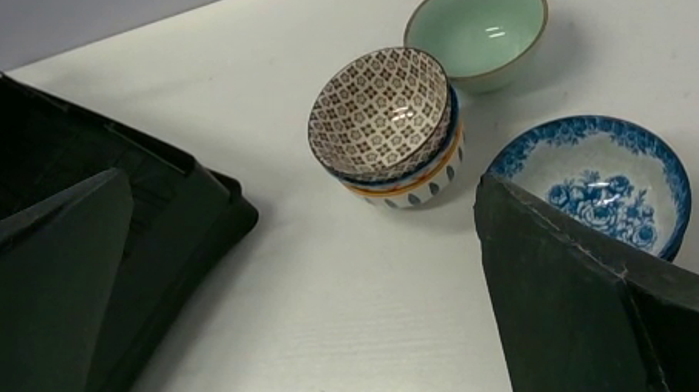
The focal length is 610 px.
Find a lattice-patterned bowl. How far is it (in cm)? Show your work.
Position in the image: (381, 114)
Edges: (327, 170), (441, 64)
Apparent size = sqrt((441 - 327)**2 + (170 - 64)**2) = 156 px
Physical size ~ 11.5 cm
Distance = focal length * physical size / apparent size = 610 * 11.5 / 156 = 45.0 cm
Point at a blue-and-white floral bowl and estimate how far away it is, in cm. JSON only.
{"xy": [588, 182], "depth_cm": 40.3}
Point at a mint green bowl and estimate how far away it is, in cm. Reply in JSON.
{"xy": [478, 29], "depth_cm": 54.0}
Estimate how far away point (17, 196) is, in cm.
69.5
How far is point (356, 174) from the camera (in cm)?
43.9
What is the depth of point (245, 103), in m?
0.663
